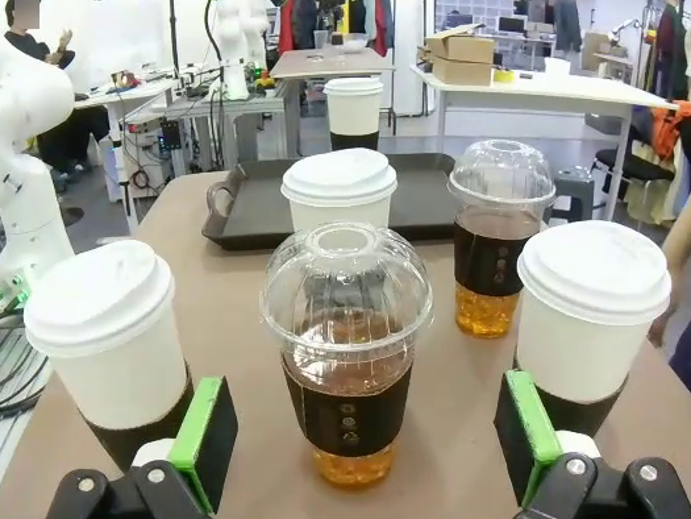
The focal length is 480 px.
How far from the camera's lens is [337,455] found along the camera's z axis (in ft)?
0.888

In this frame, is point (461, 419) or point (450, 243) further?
point (450, 243)

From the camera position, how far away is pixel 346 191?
33.3 centimetres

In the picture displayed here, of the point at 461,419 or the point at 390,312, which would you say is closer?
the point at 390,312

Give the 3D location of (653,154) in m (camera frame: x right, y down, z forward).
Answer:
(1.837, -0.625, 2.389)

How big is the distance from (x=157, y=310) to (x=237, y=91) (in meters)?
2.194

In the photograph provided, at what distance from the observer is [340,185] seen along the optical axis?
13.12 inches

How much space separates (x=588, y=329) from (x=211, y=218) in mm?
511

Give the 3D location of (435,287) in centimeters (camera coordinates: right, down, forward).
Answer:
(9.7, 3.1, 51.1)

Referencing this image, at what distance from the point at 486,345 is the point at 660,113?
2543 millimetres

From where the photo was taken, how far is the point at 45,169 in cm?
66.6

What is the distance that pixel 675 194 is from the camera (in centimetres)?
225.4

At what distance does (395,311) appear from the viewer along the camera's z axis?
0.220 metres

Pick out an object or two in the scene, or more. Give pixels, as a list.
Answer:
- clear cup (346, 358)

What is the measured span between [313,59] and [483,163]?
2.348 meters

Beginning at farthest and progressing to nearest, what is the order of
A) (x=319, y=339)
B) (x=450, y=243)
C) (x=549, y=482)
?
(x=450, y=243), (x=319, y=339), (x=549, y=482)

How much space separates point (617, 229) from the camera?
25.2 centimetres

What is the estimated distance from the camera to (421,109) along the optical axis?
4748mm
